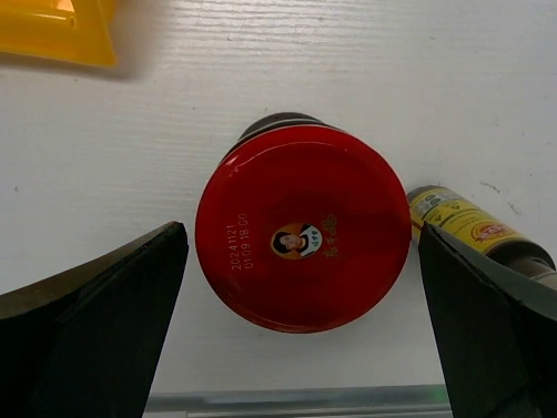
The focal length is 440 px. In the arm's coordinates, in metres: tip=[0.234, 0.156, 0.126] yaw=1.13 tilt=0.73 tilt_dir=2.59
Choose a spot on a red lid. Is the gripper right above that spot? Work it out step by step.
Red lid: pixel (304, 228)
Spot straight below the gripper: (302, 234)
Offset right in the image ≈ -0.001 m
Offset up in the image ≈ 0.006 m
Image right, in the arm's axes = (cos(yaw), sin(yaw)) = (cos(1.13), sin(1.13)) = (0.427, 0.904)
Image up, in the arm's axes = (-sin(yaw), cos(yaw)) = (-0.904, 0.427)
Move = offset right · image right + offset up · image up = -0.001 · (0.427, 0.904) + 0.006 · (-0.904, 0.427) = (-0.006, 0.002) m
New position = tip + move = (0.234, 0.156) + (-0.006, 0.002) = (0.228, 0.158) m
Length of the move = √((-0.006)² + 0.002²) = 0.006 m
Lined up (within 0.02 m)? 0.006 < 0.02, so yes
